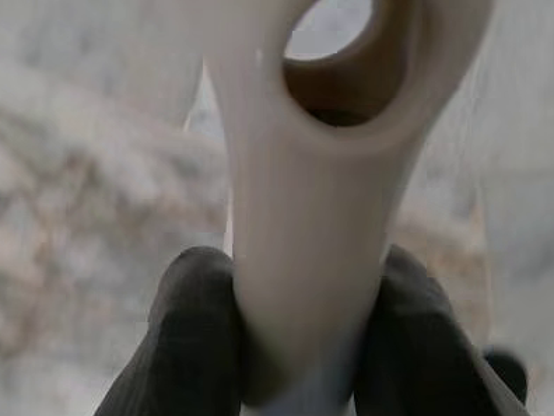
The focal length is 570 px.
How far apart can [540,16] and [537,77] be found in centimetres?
7.6

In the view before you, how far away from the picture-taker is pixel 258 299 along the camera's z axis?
0.073 meters

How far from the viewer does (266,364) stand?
0.257 feet

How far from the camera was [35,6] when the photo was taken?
69.0 centimetres

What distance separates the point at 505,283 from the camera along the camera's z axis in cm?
68.6

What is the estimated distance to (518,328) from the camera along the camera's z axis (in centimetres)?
68.2

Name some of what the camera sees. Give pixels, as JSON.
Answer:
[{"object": "smooth cream plastic handle", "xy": [325, 128]}]

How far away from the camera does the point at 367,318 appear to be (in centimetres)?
7.9

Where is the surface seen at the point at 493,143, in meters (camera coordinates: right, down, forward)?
(0.258, -0.076, 0.704)

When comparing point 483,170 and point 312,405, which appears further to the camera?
point 483,170

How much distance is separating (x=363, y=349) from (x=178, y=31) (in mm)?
669

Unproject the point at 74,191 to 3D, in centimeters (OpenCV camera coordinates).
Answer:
(-24.0, -2.0, 67.3)

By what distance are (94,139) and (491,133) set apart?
47.4cm

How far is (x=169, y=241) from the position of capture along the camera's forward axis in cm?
67.3

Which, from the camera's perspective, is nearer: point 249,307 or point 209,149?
point 249,307

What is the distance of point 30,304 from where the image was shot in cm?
65.8

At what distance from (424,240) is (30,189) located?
47.1cm
